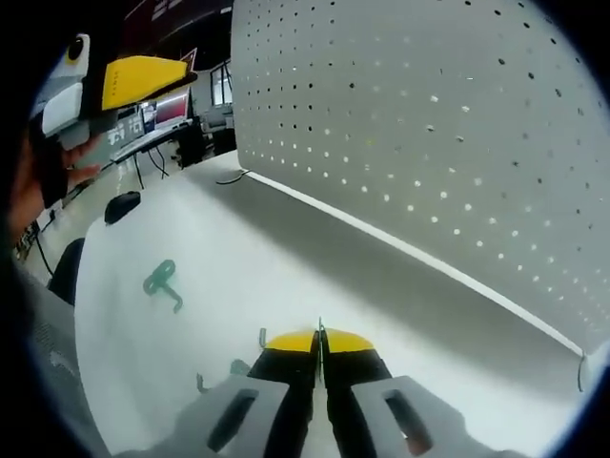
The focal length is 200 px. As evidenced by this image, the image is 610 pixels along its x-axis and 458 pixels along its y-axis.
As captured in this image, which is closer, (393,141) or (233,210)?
(393,141)

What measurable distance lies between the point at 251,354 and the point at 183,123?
0.605 m

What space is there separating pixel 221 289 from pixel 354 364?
0.448 ft

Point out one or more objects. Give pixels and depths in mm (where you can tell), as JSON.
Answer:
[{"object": "pegboard", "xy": [438, 134], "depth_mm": 122}, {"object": "black cable", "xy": [231, 181]}, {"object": "white table", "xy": [286, 258], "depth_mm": 193}]

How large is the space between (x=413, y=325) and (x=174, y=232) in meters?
0.290

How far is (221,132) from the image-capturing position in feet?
7.133

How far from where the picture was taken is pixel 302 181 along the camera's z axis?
0.851ft

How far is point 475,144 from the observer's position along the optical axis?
10.5 centimetres

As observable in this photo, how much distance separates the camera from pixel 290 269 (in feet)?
0.596

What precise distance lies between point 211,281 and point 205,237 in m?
0.073

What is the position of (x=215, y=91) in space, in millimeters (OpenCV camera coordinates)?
(-2518, -3572, 3605)

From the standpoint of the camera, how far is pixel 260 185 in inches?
12.41

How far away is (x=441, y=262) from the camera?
17.8 cm

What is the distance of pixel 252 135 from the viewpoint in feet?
0.933

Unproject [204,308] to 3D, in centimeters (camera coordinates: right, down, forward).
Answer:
(-9.5, 6.3, 14.3)

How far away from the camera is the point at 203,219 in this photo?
0.797ft

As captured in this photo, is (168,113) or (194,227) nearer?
(194,227)
